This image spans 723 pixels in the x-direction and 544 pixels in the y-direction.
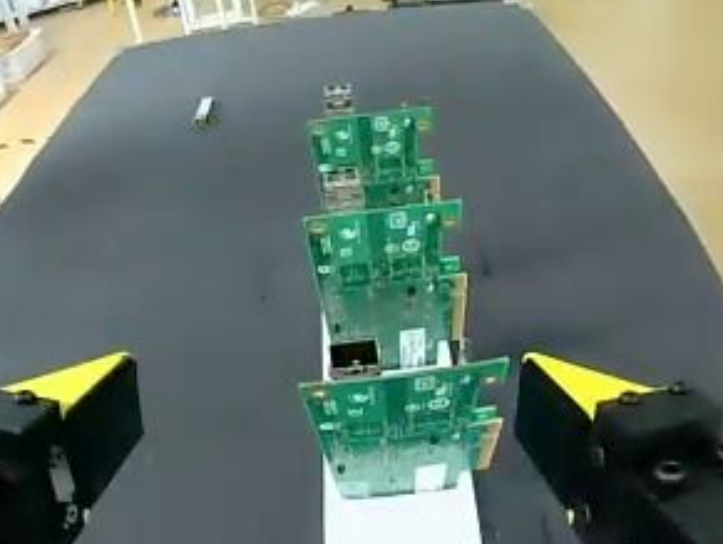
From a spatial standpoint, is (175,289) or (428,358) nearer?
(428,358)

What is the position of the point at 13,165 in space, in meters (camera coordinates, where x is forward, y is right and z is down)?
(1.995, -1.599, -0.426)

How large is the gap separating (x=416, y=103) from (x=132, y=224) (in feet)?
1.043

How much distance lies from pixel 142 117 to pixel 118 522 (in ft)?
1.604

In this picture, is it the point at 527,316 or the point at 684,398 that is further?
the point at 527,316

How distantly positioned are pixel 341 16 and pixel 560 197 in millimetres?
501

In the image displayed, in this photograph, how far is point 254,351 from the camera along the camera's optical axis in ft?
1.134

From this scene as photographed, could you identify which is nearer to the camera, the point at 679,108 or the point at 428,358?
the point at 428,358

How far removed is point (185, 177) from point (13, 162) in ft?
6.994

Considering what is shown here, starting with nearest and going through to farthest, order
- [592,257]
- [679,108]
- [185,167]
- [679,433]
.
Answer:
[679,433], [592,257], [185,167], [679,108]

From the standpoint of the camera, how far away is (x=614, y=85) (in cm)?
189.9

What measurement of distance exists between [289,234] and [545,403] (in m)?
0.341

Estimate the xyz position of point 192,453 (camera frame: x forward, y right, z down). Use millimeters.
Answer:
(294, -100, 113)

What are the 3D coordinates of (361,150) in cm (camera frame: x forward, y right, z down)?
(27.1, 0.0, -6.4)

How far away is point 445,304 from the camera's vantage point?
9.98 inches

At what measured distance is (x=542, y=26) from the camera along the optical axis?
658 mm

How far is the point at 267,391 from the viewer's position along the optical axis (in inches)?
12.70

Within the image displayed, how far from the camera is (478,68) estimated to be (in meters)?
0.584

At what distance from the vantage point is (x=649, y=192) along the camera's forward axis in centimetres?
40.6

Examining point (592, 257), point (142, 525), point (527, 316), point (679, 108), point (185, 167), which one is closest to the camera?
point (142, 525)

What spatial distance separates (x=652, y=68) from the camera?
6.440 feet

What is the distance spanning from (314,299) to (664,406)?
30.9 centimetres

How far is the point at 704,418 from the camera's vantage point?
7.0 cm
